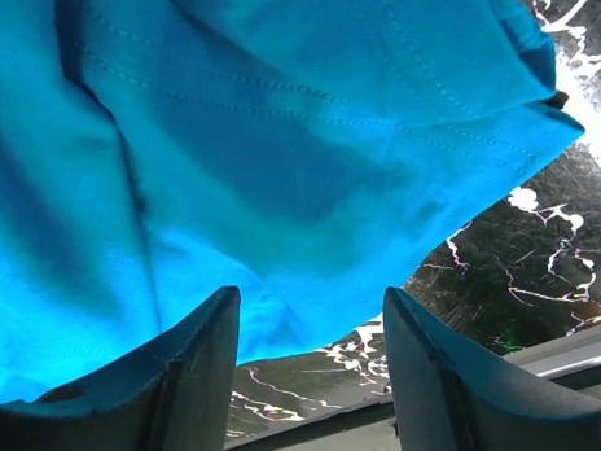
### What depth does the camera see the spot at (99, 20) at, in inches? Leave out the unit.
4

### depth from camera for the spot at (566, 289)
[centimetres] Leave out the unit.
22

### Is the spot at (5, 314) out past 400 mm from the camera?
no

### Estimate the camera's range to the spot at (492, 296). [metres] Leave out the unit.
0.22

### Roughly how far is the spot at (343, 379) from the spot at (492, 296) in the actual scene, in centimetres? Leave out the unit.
11

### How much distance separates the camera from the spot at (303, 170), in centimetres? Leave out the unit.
15

